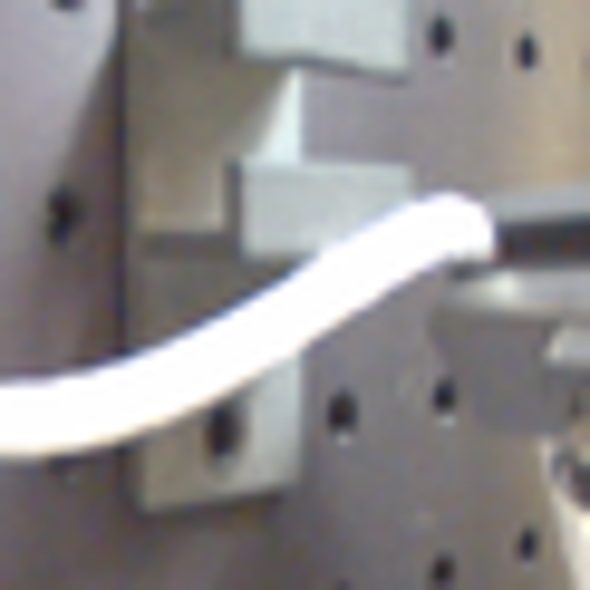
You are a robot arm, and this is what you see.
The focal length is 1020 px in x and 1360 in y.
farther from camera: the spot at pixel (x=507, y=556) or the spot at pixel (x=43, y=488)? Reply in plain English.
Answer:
the spot at pixel (x=507, y=556)
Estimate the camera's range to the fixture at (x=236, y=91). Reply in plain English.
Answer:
Somewhere near 0.149 meters.
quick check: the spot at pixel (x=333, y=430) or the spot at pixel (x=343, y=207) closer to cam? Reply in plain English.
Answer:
I'd say the spot at pixel (x=343, y=207).
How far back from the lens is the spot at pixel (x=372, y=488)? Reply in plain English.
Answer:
Maybe 0.172 meters.
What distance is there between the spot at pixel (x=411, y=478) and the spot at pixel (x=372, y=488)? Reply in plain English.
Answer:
I'd say 0.009 meters.
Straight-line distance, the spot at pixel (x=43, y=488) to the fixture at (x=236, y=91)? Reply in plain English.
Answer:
Estimated: 0.051 meters.
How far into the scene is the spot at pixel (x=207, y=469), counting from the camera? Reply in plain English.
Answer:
Maybe 0.147 meters.
